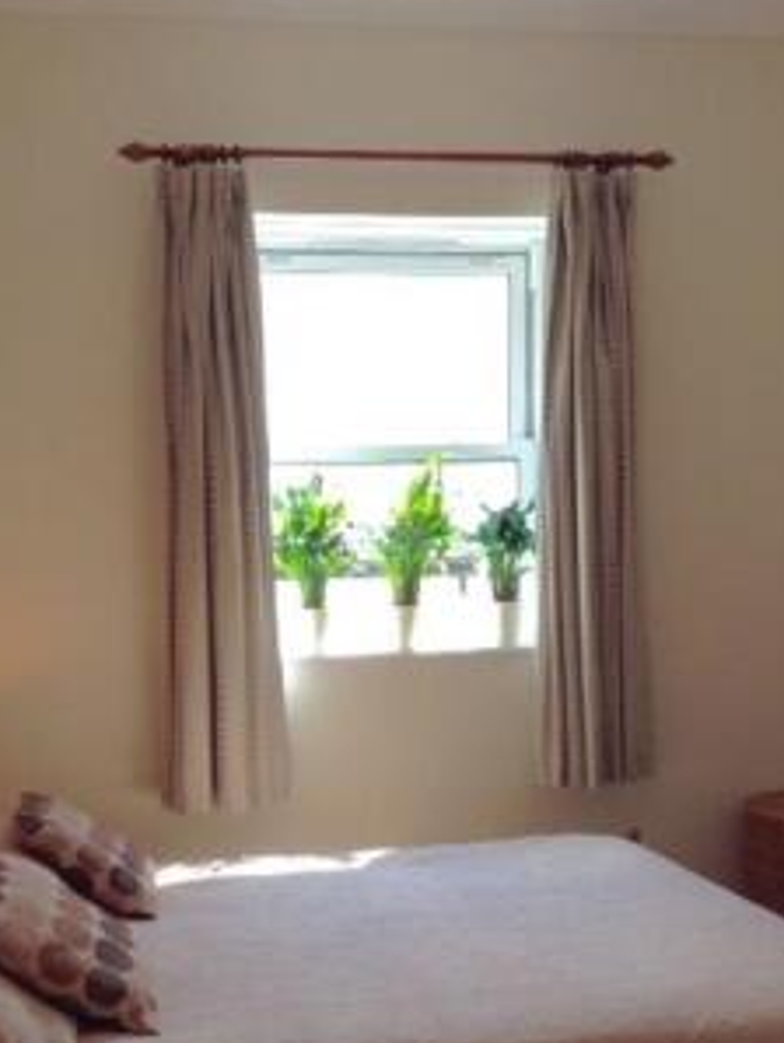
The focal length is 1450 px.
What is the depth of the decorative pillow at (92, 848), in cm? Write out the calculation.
Opposite edges: (14, 806), (156, 904)
Physical size ≈ 40.3 cm
Size in the image = √((156 - 14)² + (904 - 806)²) = 173 px
Depth = focal length · physical size / size in the image = 1450 · 40.3 / 173 = 337.8 cm
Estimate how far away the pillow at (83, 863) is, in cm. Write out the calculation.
Opposite edges: (14, 808), (156, 905)
Physical size ≈ 40.3 cm
Size in the image = √((156 - 14)² + (905 - 808)²) = 172 px
Depth = focal length · physical size / size in the image = 1450 · 40.3 / 172 = 339.7 cm
